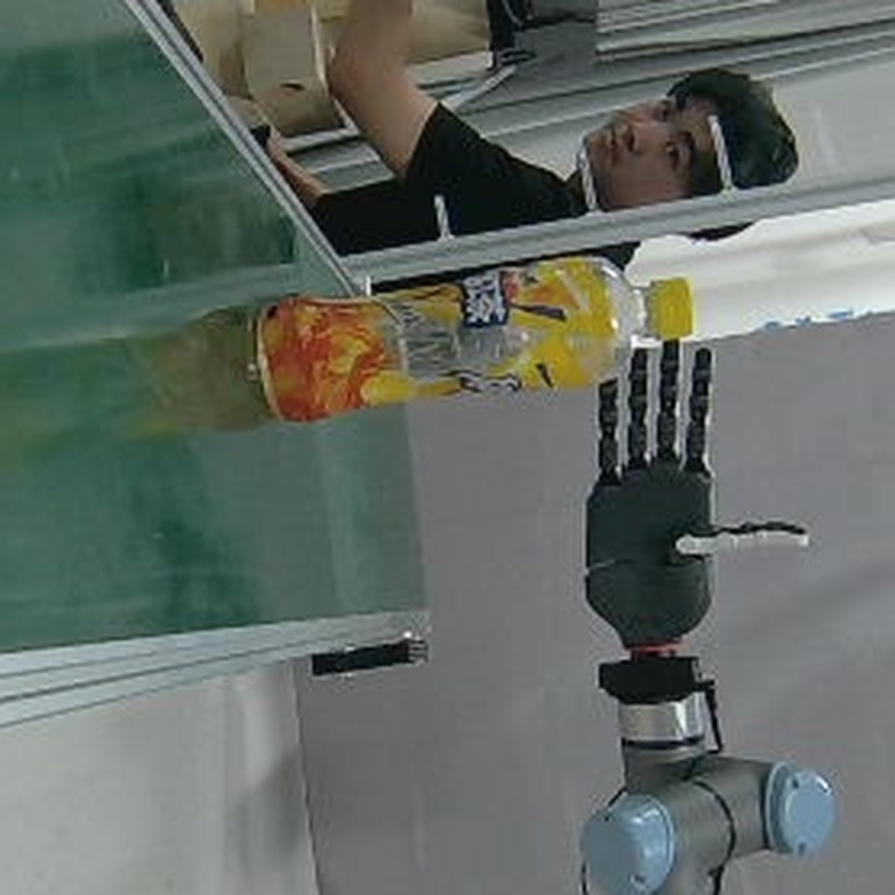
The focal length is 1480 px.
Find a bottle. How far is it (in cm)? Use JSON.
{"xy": [346, 355], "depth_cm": 79.4}
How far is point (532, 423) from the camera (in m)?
1.748
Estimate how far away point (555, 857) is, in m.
1.739
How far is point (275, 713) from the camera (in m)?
1.706
